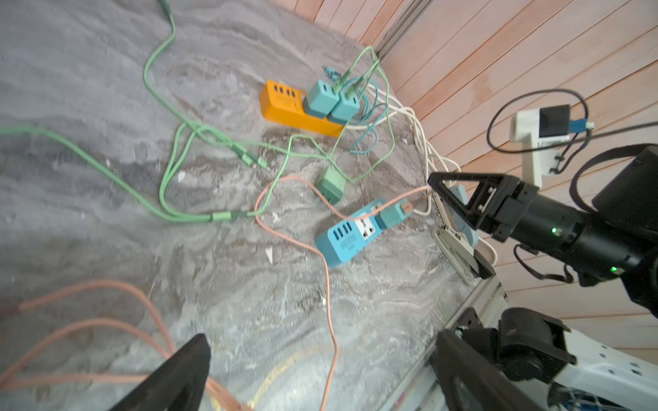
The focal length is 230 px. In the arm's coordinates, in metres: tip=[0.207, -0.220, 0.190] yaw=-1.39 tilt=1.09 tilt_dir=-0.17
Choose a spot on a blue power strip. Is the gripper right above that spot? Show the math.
Blue power strip: pixel (345, 238)
Spot straight below the gripper: (223, 345)
Offset right in the picture ~ 0.133 m
Offset up in the picture ~ 0.122 m
Picture right, in the arm's axes = (cos(yaw), sin(yaw)) = (cos(-1.39), sin(-1.39)) = (0.180, -0.984)
Picture up, in the arm's axes = (-sin(yaw), cos(yaw)) = (0.984, 0.180)
Move = offset right * picture right + offset up * picture up = 0.133 * (0.180, -0.984) + 0.122 * (0.984, 0.180) = (0.144, -0.109) m
New position = tip + move = (0.207, -0.220) + (0.144, -0.109) = (0.351, -0.329) m
Distance to move = sqrt(0.144**2 + (-0.109)**2) = 0.181 m
Lined up (within 0.02 m)? 0.181 >= 0.02, so no
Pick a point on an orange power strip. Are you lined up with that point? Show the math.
Orange power strip: pixel (282, 107)
Spot straight below the gripper: (223, 345)
Offset right in the picture ~ 0.018 m
Offset up in the picture ~ 0.291 m
Picture right, in the arm's axes = (cos(yaw), sin(yaw)) = (cos(-1.39), sin(-1.39)) = (0.180, -0.984)
Picture up, in the arm's axes = (-sin(yaw), cos(yaw)) = (0.984, 0.180)
Move = offset right * picture right + offset up * picture up = 0.018 * (0.180, -0.984) + 0.291 * (0.984, 0.180) = (0.290, 0.035) m
New position = tip + move = (0.207, -0.220) + (0.290, 0.035) = (0.497, -0.185) m
Distance to move = sqrt(0.290**2 + 0.035**2) = 0.292 m
Lined up (within 0.02 m)? 0.292 >= 0.02, so no
